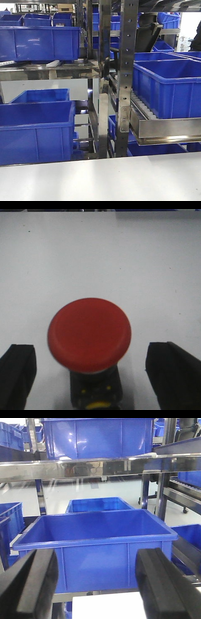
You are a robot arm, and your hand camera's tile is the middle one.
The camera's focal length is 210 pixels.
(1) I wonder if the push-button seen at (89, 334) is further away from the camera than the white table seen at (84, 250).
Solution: nope
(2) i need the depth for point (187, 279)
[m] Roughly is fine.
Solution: 0.22 meters
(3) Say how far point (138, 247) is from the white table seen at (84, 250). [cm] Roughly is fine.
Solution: 7 centimeters
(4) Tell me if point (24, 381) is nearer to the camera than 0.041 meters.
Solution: nope
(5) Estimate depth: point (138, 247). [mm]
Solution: 263 millimeters
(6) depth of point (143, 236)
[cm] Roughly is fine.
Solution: 28 centimeters
